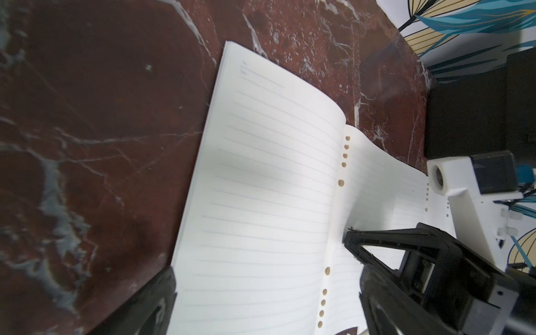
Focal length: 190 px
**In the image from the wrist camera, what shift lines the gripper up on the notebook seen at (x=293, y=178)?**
right by 23 millimeters / up by 3 millimeters

